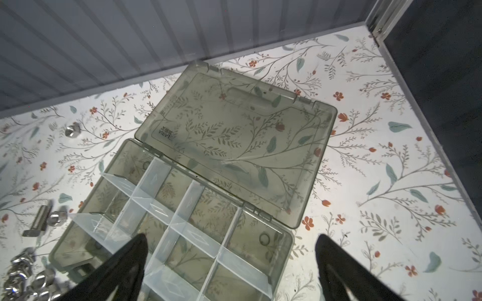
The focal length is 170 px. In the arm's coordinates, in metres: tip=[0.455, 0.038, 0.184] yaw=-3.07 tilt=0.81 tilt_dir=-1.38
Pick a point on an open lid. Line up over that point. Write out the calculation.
Open lid: at (235, 125)
Going straight down, the gripper lands at: (246, 221)
Offset right in the picture ≈ -0.017 m
Offset up in the picture ≈ 0.158 m
Picture right, in the arm's axes = (cos(yaw), sin(yaw)) = (cos(-3.07), sin(-3.07)) = (-0.997, -0.072)
Picture up, in the arm's axes = (-sin(yaw), cos(yaw)) = (0.072, -0.997)
Move = offset right · picture right + offset up · picture up = -0.017 · (-0.997, -0.072) + 0.158 · (0.072, -0.997) = (0.028, -0.156) m
New position = tip + move = (0.455, 0.038) + (0.028, -0.156) = (0.483, -0.118) m
Distance to move = √(0.028² + (-0.156)²) = 0.158 m
Lined up already (within 0.02 m)? 0.158 ≥ 0.02, so no
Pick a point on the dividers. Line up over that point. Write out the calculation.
Dividers: at (154, 177)
Going straight down, the gripper lands at: (246, 221)
Offset right in the picture ≈ -0.146 m
Offset up in the picture ≈ 0.065 m
Picture right, in the arm's axes = (cos(yaw), sin(yaw)) = (cos(-3.07), sin(-3.07)) = (-0.997, -0.072)
Picture up, in the arm's axes = (-sin(yaw), cos(yaw)) = (0.072, -0.997)
Move = offset right · picture right + offset up · picture up = -0.146 · (-0.997, -0.072) + 0.065 · (0.072, -0.997) = (0.150, -0.054) m
New position = tip + move = (0.455, 0.038) + (0.150, -0.054) = (0.605, -0.016) m
Distance to move = √(0.150² + (-0.054)²) = 0.159 m
Lined up already (within 0.02 m)? 0.159 ≥ 0.02, so no
